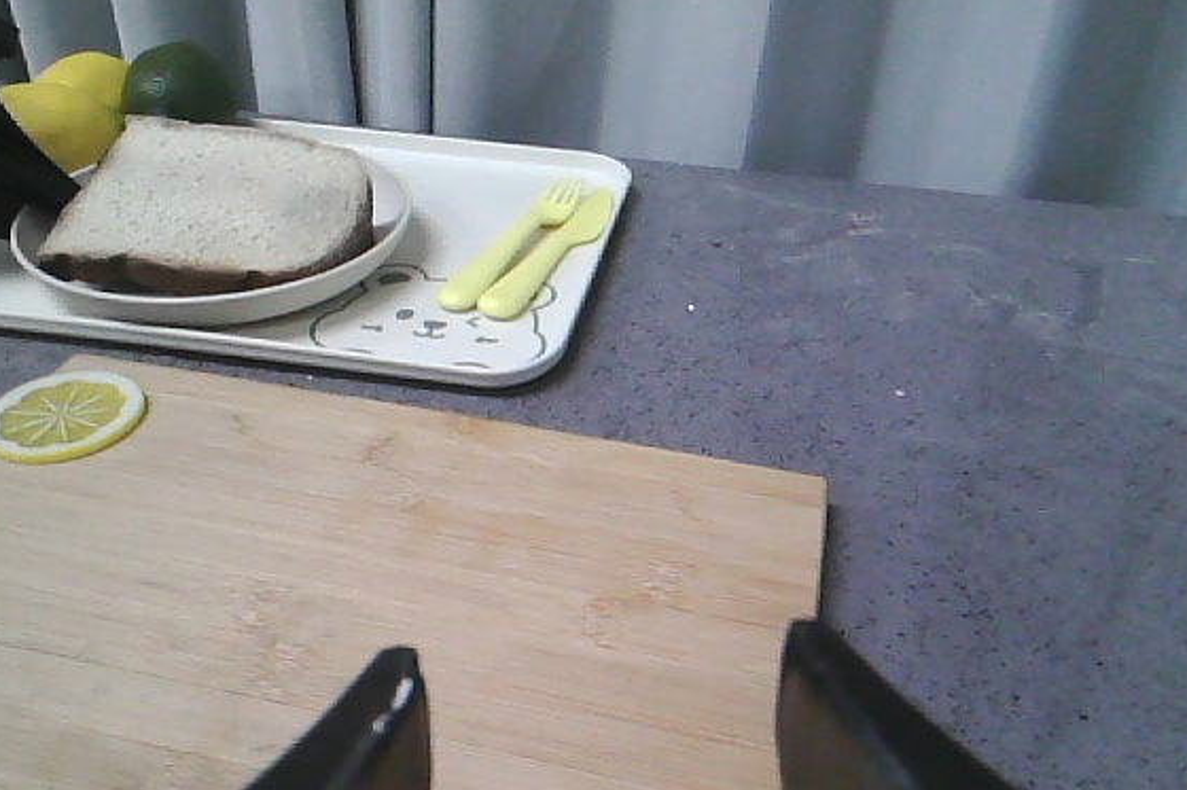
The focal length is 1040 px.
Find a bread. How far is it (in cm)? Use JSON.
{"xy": [189, 208], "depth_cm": 50.2}
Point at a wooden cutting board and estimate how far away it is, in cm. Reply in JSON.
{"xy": [153, 608], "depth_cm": 33.9}
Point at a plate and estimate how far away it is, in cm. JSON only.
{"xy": [232, 308], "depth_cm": 48.2}
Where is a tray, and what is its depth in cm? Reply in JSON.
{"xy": [388, 329], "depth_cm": 50.6}
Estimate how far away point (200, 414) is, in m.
0.426
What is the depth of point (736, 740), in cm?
30.1
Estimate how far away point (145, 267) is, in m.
0.485
